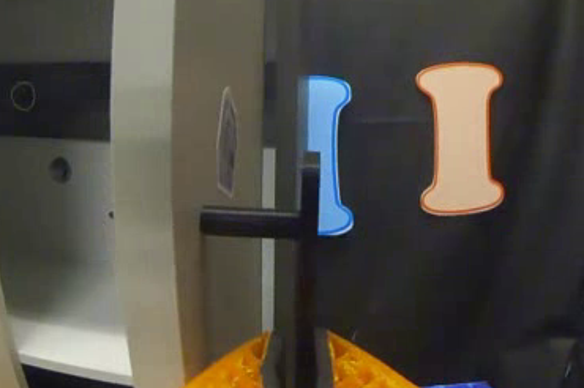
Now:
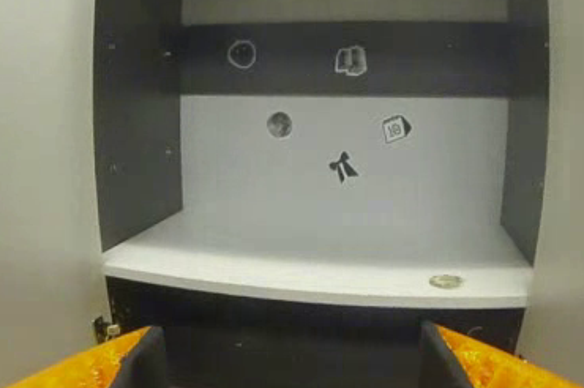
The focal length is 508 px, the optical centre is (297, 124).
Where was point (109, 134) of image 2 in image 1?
out of view
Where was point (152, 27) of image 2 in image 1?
out of view
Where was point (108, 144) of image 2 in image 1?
out of view
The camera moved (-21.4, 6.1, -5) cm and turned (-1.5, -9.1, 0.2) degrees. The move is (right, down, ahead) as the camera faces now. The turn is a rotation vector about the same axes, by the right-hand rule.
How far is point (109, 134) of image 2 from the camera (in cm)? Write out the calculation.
In image 1: out of view, so can't triangulate
Estimated depth ≈ 59.2 cm
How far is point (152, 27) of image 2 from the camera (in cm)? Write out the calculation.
In image 1: out of view, so can't triangulate
Estimated depth ≈ 70.4 cm
